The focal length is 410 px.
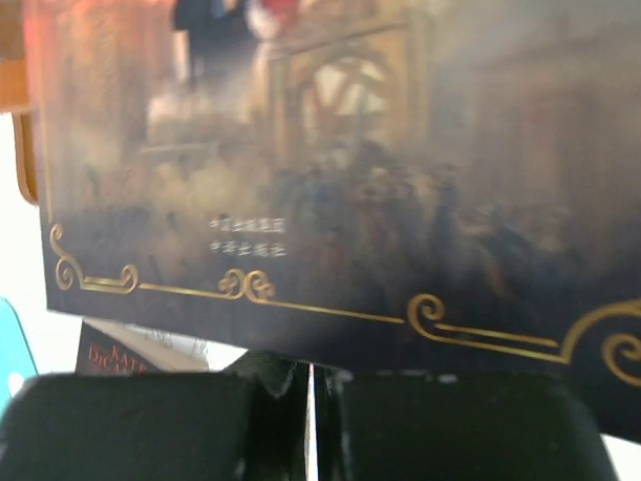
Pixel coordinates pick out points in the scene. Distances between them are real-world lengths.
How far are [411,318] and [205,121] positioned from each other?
0.205 feet

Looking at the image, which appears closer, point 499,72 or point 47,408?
point 47,408

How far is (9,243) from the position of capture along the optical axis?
407 mm

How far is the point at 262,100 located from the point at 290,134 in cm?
1.0

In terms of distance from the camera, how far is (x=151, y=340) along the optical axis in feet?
1.186

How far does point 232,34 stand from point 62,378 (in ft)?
0.254

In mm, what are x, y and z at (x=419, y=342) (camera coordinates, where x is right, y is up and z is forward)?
(18, -19, 74)

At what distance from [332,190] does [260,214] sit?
1.8 cm

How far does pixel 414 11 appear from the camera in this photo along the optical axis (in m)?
0.069

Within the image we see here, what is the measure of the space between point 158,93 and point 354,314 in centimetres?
7.1

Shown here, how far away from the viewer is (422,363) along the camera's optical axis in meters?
0.074

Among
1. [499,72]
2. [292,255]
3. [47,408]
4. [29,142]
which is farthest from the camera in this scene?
[29,142]

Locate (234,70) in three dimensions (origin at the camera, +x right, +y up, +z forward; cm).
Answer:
(-1.9, 3.7, 8.8)

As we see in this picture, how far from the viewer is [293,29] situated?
80mm

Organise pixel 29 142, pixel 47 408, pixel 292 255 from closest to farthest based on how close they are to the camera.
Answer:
1. pixel 47 408
2. pixel 292 255
3. pixel 29 142

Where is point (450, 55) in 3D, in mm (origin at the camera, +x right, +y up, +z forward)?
(21, 30, 67)

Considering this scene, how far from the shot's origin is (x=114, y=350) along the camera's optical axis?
0.352m

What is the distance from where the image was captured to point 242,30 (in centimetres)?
8.6

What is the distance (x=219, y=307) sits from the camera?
0.096 m

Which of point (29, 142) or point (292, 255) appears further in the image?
point (29, 142)

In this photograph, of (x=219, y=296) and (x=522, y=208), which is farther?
(x=219, y=296)

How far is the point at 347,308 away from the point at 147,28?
0.084 m

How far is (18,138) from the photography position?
0.336m
